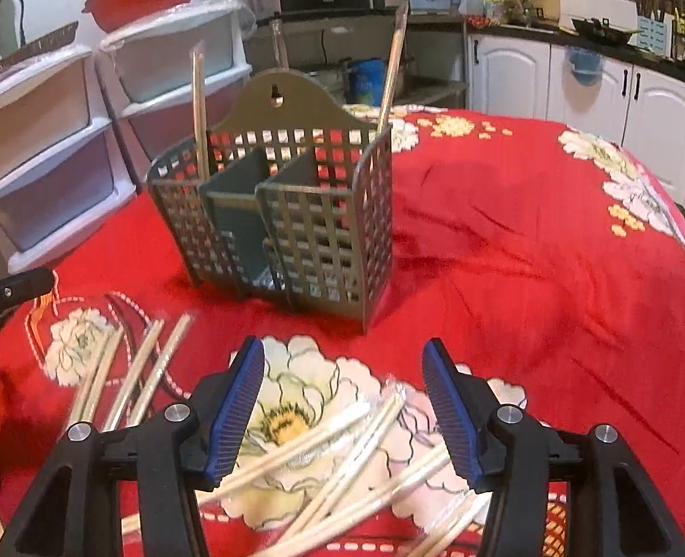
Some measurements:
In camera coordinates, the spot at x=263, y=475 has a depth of 0.17 metres.
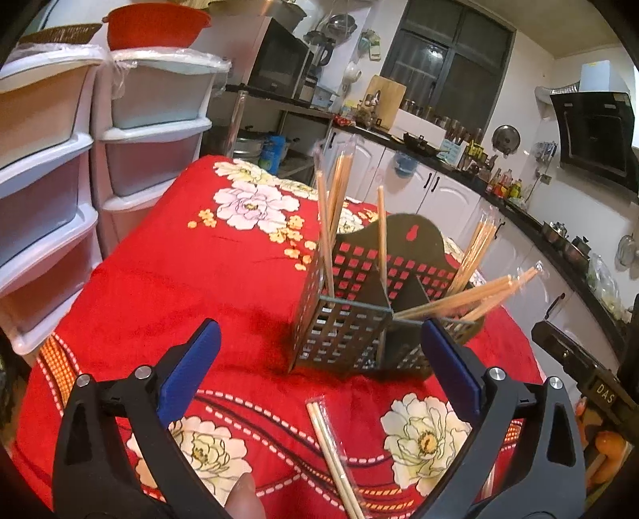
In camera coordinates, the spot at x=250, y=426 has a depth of 0.17 metres.
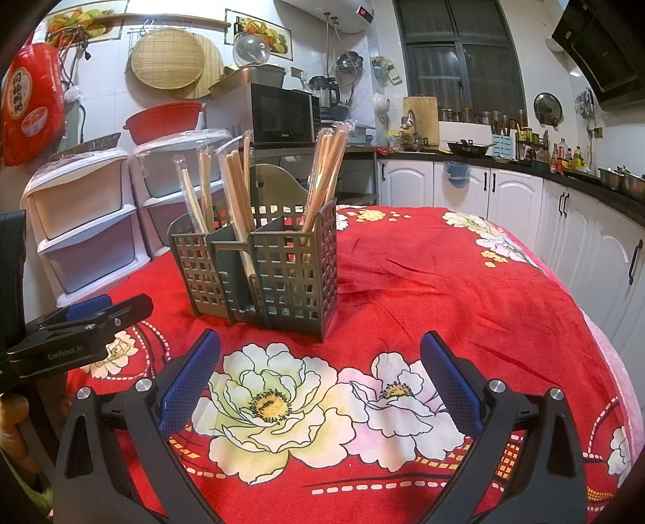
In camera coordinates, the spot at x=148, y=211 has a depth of 0.61 metres.
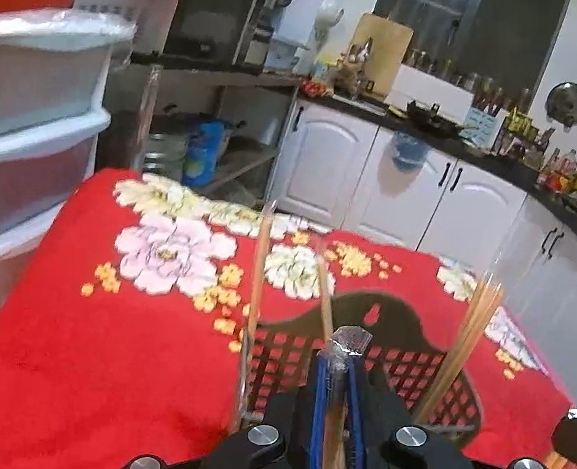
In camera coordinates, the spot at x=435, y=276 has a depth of 0.65 metres.
